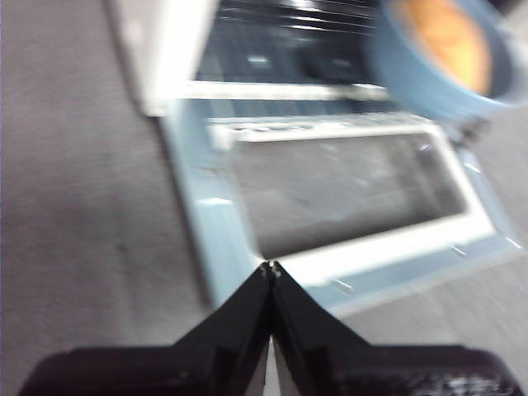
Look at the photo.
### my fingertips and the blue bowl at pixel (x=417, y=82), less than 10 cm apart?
no

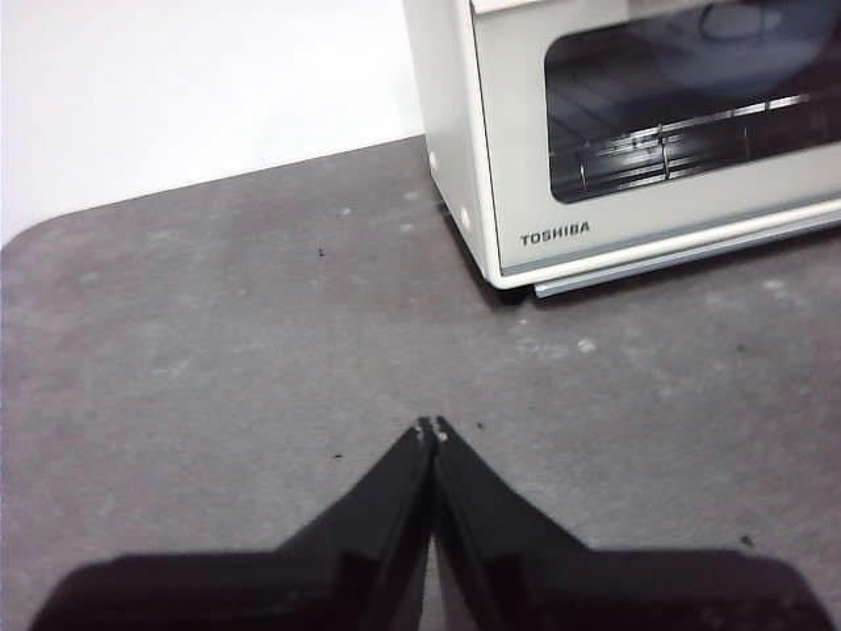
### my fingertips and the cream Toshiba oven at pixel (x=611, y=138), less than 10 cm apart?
no

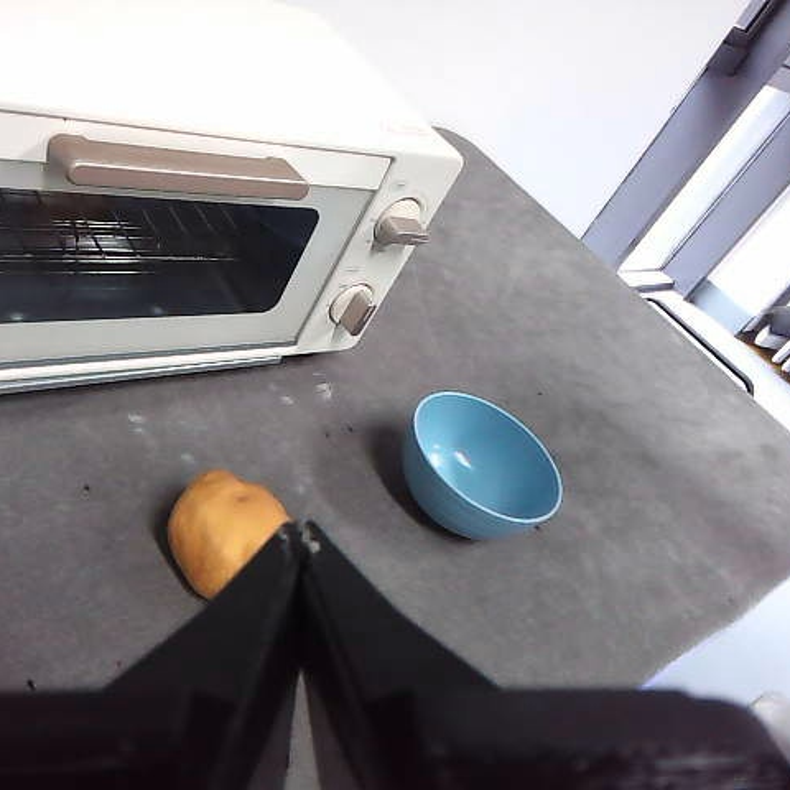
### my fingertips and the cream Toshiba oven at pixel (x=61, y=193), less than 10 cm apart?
no

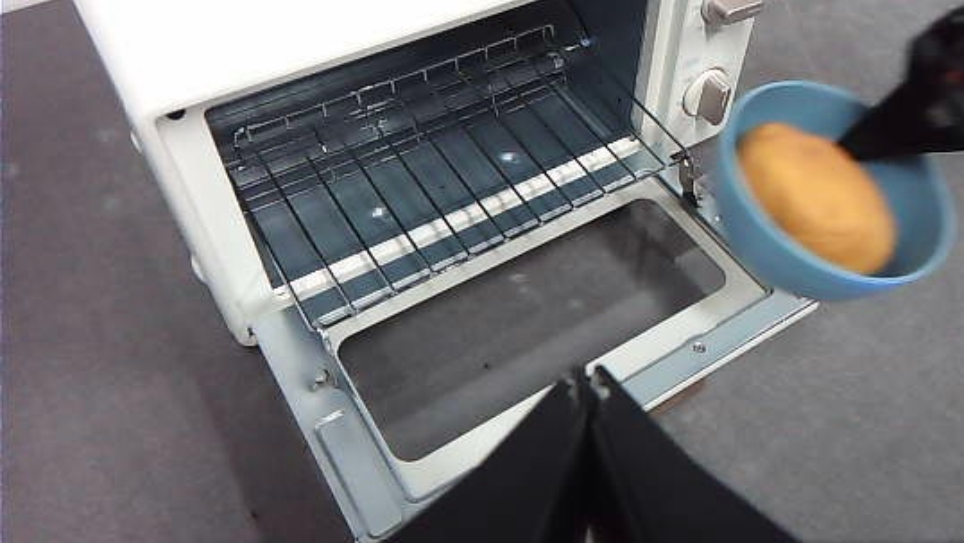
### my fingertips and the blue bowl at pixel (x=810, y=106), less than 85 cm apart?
yes

